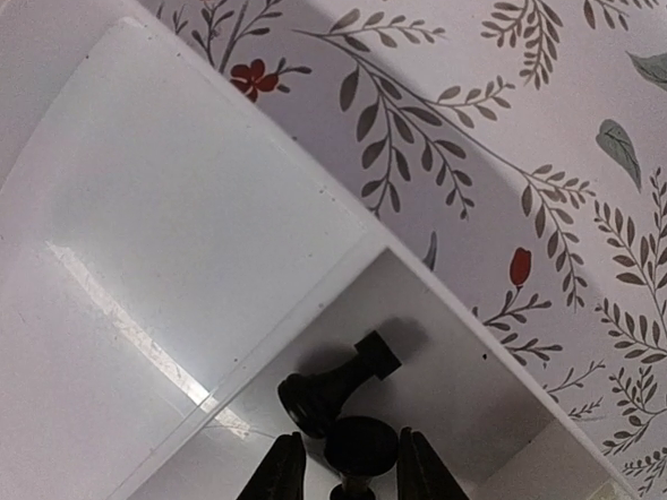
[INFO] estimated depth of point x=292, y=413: 3.4 in
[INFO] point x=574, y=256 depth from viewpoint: 3.6 in
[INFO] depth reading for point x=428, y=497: 2.5 in
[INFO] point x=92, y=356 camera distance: 3.9 in
